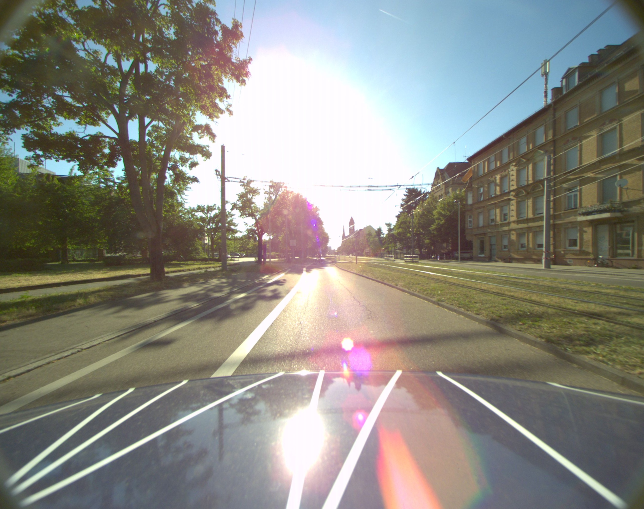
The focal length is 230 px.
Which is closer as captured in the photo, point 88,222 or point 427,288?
point 427,288

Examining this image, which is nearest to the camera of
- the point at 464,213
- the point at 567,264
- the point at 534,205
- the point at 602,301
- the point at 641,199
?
the point at 602,301

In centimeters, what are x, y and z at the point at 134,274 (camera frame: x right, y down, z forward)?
(-1254, 130, 1521)

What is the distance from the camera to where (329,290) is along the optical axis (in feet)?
34.4

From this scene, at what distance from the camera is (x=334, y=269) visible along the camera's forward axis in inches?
887

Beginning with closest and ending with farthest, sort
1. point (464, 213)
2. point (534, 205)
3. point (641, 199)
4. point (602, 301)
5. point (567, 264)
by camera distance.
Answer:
1. point (602, 301)
2. point (641, 199)
3. point (567, 264)
4. point (534, 205)
5. point (464, 213)

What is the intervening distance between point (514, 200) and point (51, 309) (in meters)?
37.9

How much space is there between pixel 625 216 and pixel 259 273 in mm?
28793

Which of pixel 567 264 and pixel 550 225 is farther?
pixel 567 264

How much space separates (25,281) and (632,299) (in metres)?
23.8

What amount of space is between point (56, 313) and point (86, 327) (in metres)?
1.68

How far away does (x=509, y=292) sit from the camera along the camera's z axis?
7.95 m

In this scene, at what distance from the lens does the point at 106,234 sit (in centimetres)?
2313

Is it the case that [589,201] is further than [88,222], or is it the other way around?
[88,222]

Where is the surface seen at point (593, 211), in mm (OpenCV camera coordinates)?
(22663, -3582, 19009)

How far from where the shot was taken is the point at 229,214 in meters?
37.0

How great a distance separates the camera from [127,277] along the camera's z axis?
1348 centimetres

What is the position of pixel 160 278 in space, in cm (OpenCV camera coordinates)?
(-822, 124, 1157)

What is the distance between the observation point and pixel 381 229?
7823 centimetres

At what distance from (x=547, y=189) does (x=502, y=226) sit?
10.6 metres

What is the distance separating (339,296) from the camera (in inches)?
356

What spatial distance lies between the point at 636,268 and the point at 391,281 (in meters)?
19.9

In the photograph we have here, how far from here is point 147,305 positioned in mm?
7720
